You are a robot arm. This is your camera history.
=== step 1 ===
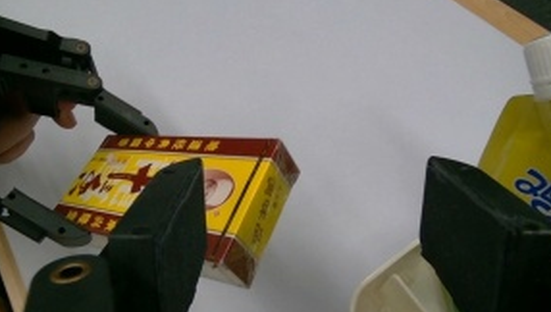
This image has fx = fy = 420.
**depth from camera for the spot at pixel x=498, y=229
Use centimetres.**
7.0 centimetres

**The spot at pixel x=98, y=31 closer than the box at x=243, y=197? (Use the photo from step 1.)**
no

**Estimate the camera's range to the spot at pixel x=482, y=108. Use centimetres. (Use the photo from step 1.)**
39.1 centimetres

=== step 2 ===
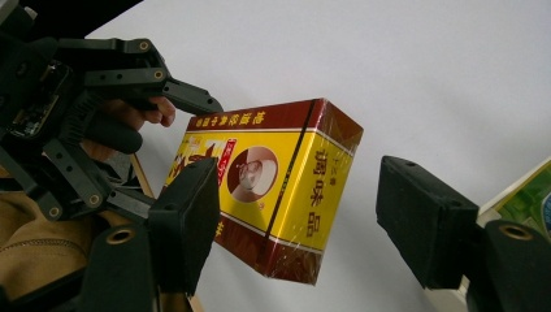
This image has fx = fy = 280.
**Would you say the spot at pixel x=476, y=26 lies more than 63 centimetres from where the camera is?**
no

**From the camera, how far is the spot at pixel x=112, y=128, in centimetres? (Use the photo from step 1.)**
23.7 centimetres

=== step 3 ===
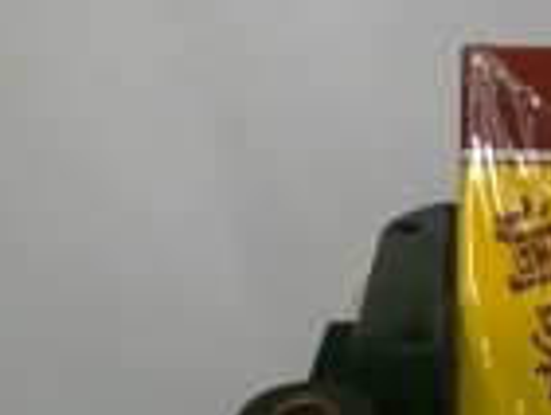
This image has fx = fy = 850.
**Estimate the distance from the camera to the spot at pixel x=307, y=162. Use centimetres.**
30.9 centimetres

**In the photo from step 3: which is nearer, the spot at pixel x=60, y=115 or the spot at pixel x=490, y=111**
the spot at pixel x=490, y=111

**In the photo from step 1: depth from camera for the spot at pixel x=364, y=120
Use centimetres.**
38.2 centimetres

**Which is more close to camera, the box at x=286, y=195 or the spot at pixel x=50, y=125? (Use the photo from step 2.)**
the box at x=286, y=195

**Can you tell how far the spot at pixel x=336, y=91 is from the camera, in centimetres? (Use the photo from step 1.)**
40.2 centimetres

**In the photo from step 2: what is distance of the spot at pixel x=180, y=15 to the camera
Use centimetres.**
44.2 centimetres

